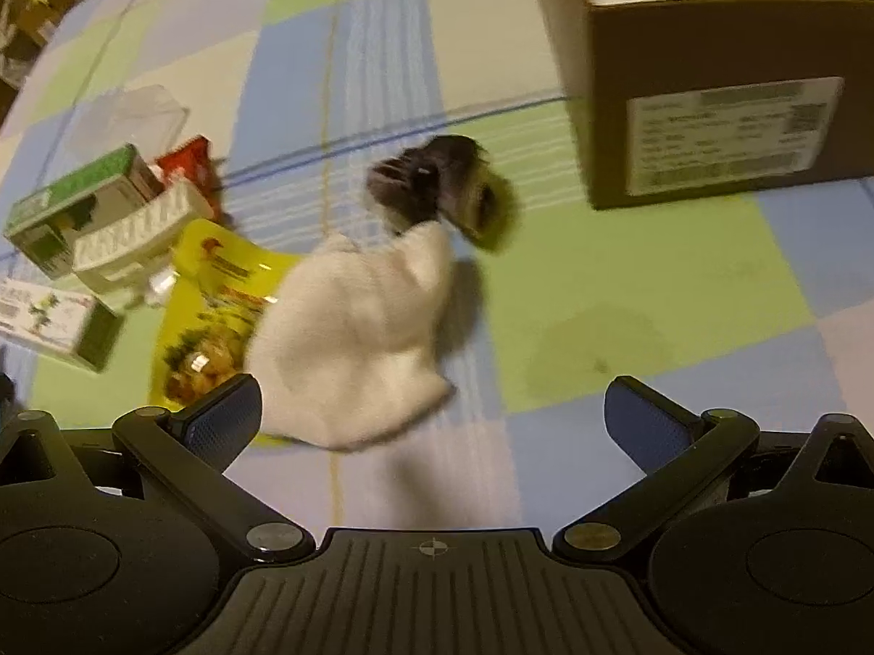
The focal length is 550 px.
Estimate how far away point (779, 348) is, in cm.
20.1
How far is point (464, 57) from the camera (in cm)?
34.3
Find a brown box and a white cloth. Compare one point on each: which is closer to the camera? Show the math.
Brown box: at (754, 19), depth ≈ 15.8 cm
White cloth: at (339, 356), depth ≈ 20.8 cm
Compare the depths: 15.8 < 20.8
Closer: brown box
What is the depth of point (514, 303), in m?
0.244
